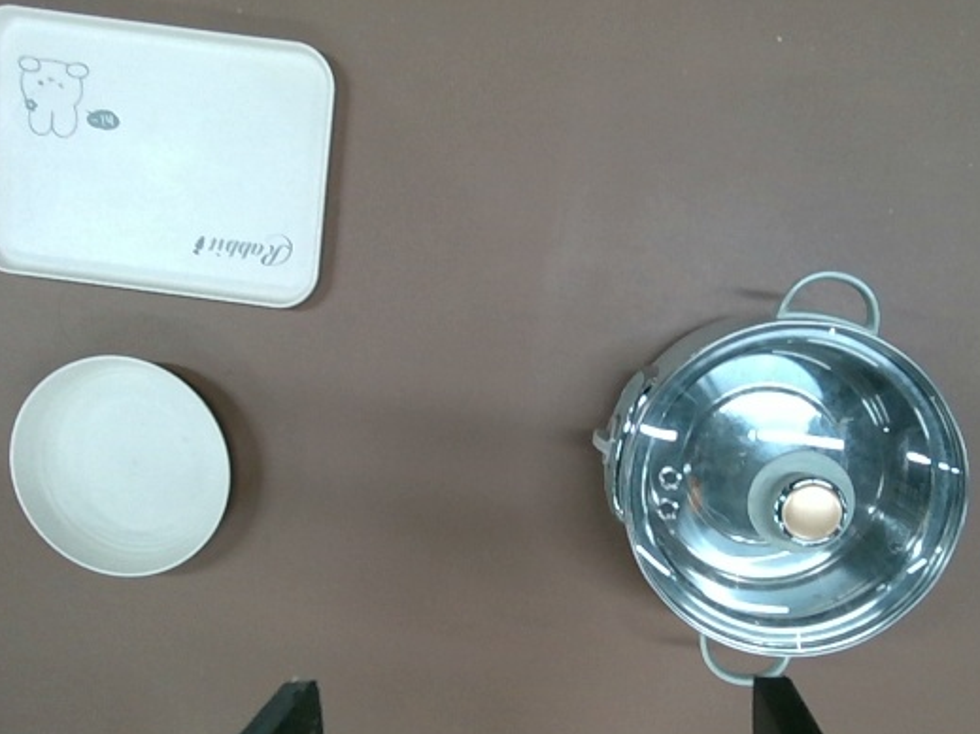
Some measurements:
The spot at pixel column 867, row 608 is 11.9 cm above the table.
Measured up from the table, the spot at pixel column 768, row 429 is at 2.5 cm.
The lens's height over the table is 63.5 cm.
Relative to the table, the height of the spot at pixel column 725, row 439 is 3.0 cm.
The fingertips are 48.1 cm off the table.
